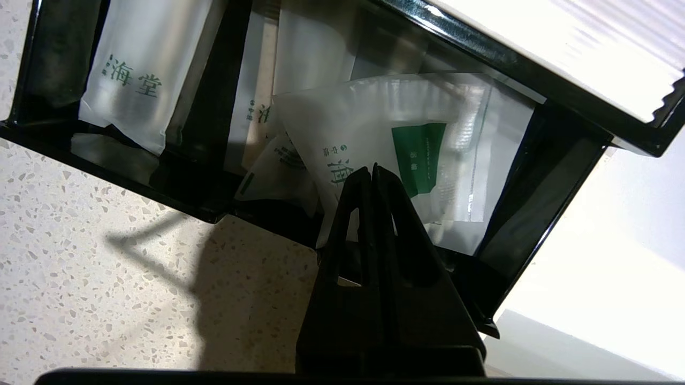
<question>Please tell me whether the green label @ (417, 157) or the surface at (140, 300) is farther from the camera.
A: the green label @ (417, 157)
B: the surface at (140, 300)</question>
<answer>B</answer>
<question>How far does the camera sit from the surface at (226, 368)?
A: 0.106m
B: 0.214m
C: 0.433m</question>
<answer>B</answer>
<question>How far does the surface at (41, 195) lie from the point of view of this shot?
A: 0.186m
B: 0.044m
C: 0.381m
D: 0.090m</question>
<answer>A</answer>
